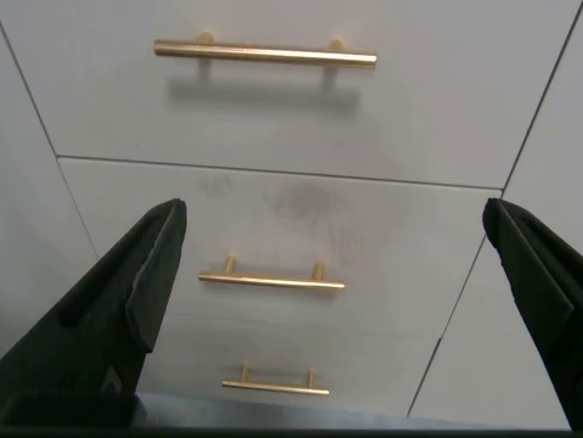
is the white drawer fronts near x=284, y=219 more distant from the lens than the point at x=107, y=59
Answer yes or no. Yes.
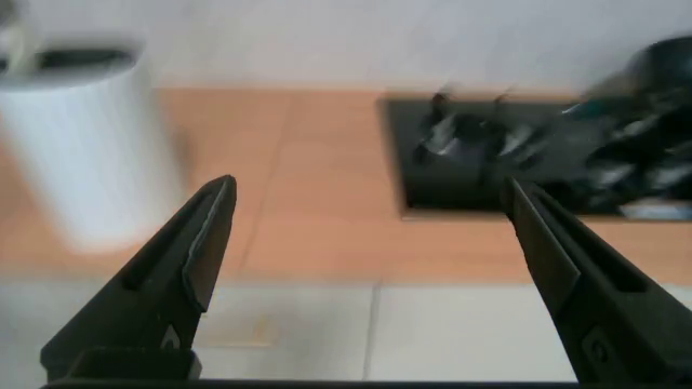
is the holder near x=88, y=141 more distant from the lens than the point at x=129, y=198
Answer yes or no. No.
